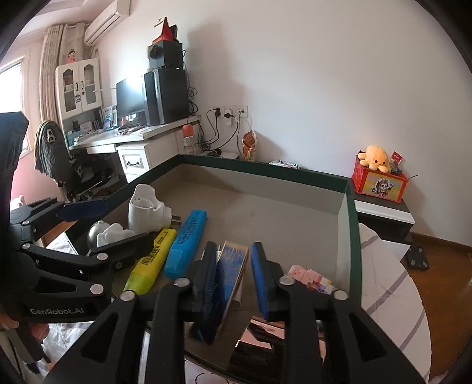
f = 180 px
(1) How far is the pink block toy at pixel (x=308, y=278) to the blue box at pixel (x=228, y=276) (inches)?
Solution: 2.7 in.
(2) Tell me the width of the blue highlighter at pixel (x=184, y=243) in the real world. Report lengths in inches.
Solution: 1.0 in.
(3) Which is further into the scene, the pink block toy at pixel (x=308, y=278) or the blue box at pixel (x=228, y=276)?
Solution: The pink block toy.
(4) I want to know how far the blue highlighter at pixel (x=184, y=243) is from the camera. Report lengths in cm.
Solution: 18.2 cm.
